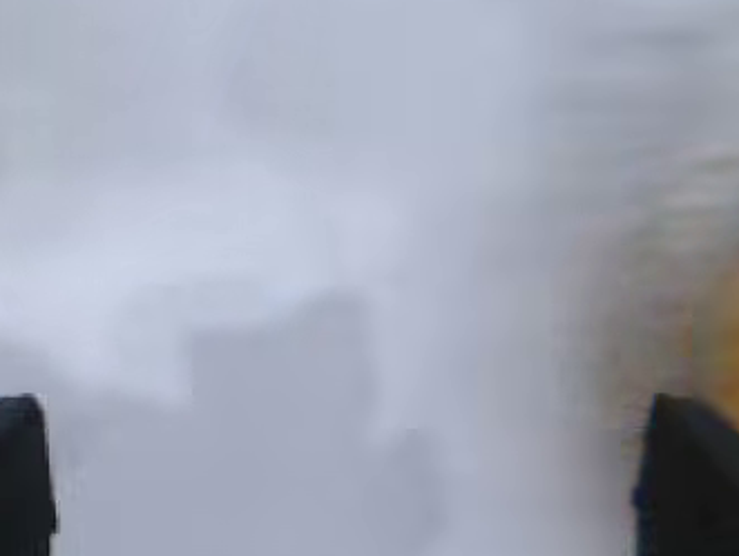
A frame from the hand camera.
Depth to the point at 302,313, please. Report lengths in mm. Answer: 190 millimetres or so.
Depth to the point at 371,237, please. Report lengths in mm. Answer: 194 millimetres or so.
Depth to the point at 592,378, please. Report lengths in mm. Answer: 210 millimetres or so.
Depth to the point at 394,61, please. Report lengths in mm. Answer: 195 millimetres or so.
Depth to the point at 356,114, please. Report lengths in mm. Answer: 193 millimetres or so.
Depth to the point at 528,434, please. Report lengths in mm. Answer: 205 millimetres or so.
